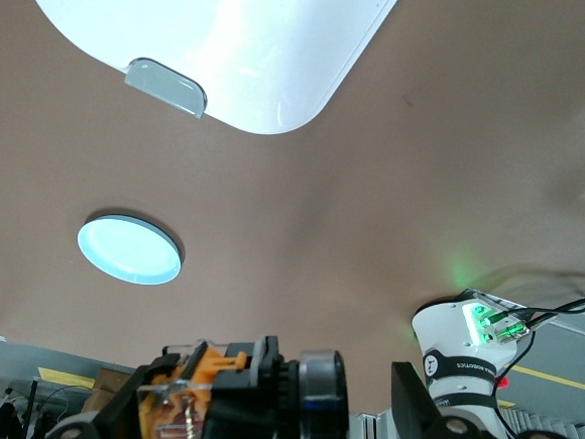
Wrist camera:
Prompt: Check whether the spot at (412, 285) lies at a greater depth than the spot at (147, 13). (yes/no)
Response: Yes

Prompt: Which sits closer to the camera, the spot at (99, 135) or the spot at (205, 247), in this frame?
Response: spot at (99, 135)

Prompt: How much distance lies between the spot at (99, 135) and the spot at (147, 13), point to point? Give it in millimeters. Digits only.
Response: 328

